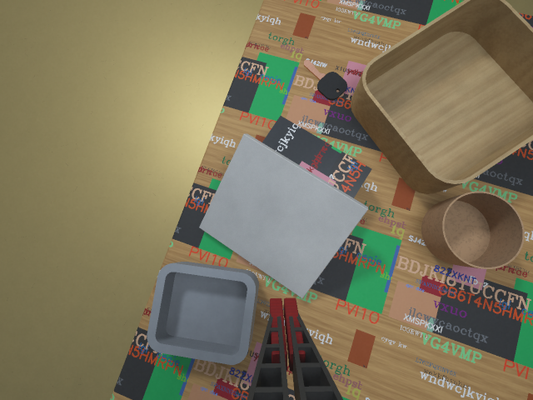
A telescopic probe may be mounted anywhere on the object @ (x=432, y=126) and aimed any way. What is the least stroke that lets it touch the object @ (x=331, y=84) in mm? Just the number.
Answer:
9
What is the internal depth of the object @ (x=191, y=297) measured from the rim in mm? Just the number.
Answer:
22
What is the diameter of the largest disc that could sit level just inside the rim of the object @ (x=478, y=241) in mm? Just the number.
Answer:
61
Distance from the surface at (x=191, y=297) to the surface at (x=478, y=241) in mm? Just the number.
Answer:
275
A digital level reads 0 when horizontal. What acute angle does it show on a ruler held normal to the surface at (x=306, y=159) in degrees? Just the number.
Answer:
90
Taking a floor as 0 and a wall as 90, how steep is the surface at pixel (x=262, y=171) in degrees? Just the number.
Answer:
27
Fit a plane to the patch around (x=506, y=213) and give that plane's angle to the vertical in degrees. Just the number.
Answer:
0
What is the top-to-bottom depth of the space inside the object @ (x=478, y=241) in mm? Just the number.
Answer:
36
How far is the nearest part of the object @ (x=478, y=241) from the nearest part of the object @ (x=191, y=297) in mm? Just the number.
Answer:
162
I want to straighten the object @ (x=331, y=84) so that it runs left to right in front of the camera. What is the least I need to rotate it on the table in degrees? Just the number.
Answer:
47
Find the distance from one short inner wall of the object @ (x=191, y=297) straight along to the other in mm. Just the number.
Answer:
74
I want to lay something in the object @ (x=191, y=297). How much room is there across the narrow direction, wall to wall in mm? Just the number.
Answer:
61
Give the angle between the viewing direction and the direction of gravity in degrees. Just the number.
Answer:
10
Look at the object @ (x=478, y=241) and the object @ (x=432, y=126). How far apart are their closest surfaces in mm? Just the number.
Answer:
8
